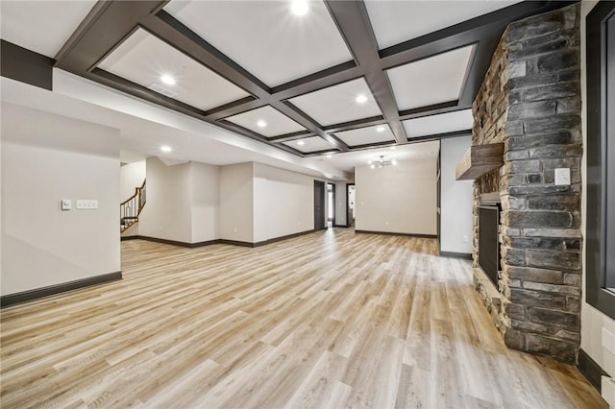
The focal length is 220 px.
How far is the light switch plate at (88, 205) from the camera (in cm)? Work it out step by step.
Edge pixels: (75, 204), (98, 204)
Real span ≈ 32.8 cm
Span in pixels = 98 - 75 = 23 px
Depth = focal length × real span / span in pixels = 220 × 32.8 / 23 = 313.7 cm
